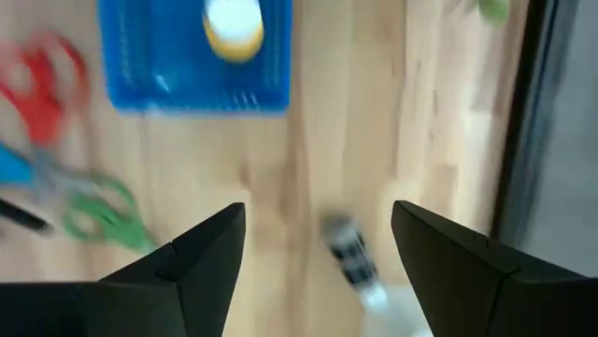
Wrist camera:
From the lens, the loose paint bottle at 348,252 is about 28.1 centimetres away.
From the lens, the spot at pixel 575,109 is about 33.6 centimetres away.
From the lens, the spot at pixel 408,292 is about 32.1 centimetres away.
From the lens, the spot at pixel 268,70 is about 22.8 centimetres away.
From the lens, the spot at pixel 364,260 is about 28.8 centimetres away.
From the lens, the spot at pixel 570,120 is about 33.8 centimetres away.
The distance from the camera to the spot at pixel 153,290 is 5.0 centimetres.
